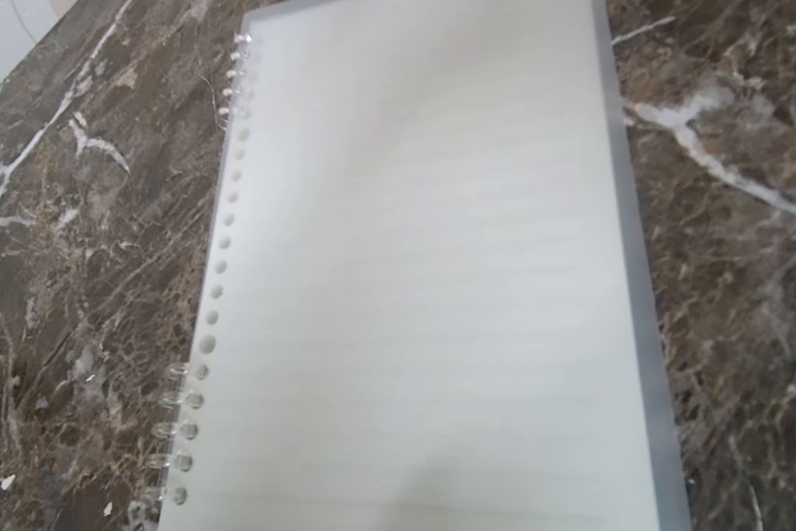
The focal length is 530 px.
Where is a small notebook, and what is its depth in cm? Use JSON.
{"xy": [424, 416], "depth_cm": 15.8}
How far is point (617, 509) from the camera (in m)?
0.132
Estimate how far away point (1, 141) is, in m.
0.315
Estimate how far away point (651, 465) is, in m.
0.133
